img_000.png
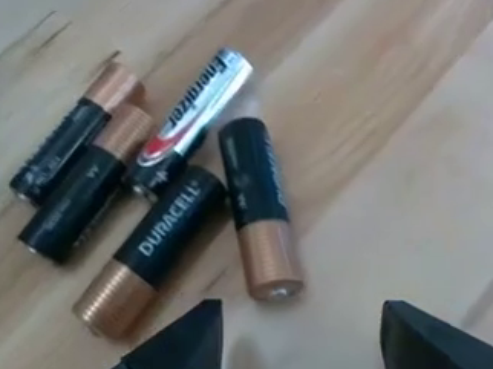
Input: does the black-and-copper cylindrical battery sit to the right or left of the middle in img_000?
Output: left
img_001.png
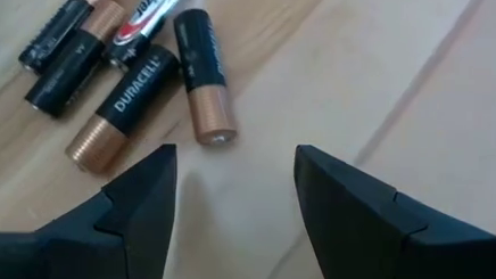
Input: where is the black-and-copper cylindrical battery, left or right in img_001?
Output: left
